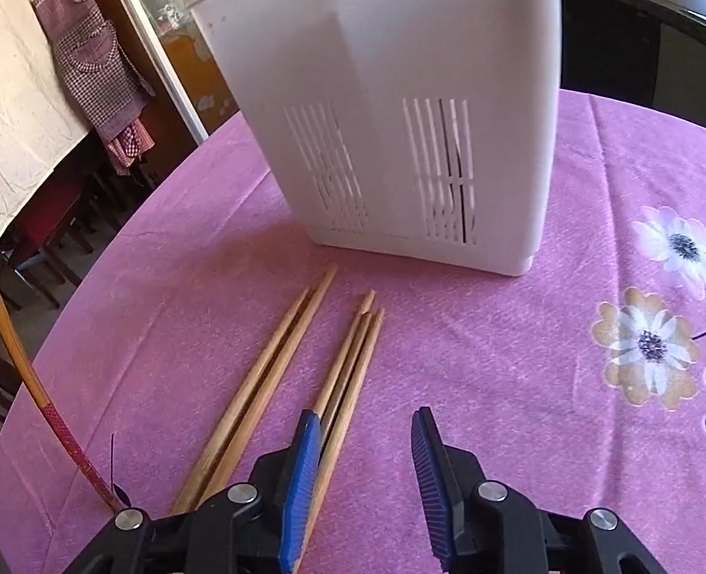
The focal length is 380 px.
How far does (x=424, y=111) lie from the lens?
12.4 centimetres

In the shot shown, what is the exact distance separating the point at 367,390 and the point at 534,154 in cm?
11.8

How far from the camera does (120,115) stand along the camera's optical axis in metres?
0.991

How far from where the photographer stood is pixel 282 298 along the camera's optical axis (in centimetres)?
20.8

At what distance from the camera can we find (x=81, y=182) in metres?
1.469

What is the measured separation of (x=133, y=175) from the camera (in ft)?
6.175

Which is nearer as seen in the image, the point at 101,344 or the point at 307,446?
the point at 307,446

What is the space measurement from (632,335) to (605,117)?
0.772 ft

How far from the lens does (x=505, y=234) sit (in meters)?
0.157

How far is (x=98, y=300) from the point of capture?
0.880 ft

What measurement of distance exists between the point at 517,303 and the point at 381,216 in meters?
0.078

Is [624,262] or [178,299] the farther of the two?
[178,299]

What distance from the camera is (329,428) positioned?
0.151 meters

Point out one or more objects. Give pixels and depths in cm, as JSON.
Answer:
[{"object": "loose chopsticks", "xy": [278, 374], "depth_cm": 17.4}]

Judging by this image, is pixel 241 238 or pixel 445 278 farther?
pixel 241 238

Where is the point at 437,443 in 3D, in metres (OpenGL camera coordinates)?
(0.023, -0.041, -0.093)

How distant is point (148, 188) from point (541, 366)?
2347 millimetres

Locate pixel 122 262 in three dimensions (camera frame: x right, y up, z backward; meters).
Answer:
(-0.204, 0.027, -0.291)
